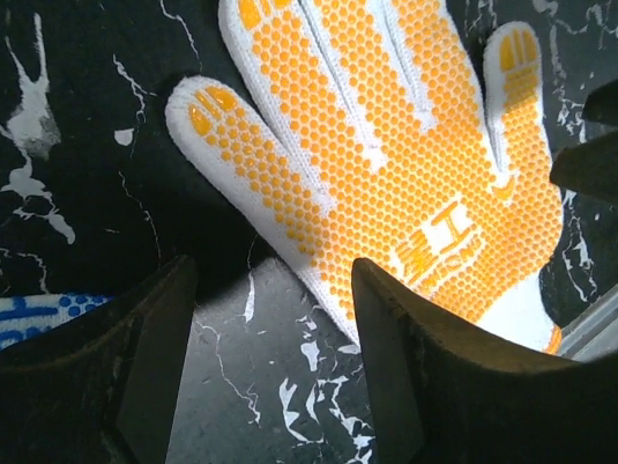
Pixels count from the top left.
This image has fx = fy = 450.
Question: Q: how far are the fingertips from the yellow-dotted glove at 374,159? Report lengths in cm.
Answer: 5.7

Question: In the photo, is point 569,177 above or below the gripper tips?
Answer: above

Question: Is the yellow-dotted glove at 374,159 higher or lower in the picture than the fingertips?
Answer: higher

